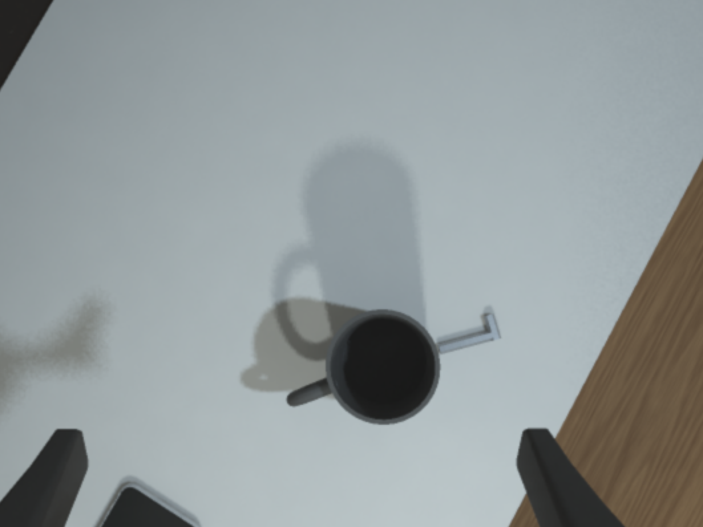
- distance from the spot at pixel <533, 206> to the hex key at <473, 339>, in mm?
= 116
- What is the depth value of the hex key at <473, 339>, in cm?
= 51.0
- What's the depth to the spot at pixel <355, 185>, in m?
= 0.537
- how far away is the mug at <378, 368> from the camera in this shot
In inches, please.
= 20.3
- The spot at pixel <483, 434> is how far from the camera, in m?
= 0.509
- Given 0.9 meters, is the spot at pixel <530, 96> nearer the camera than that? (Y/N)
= Y.
